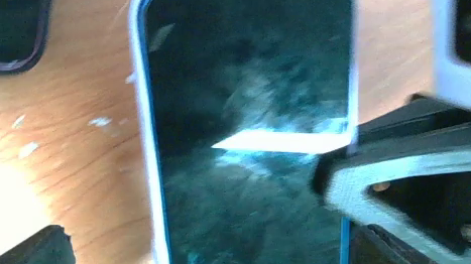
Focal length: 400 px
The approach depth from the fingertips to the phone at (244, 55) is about 4.6 cm.
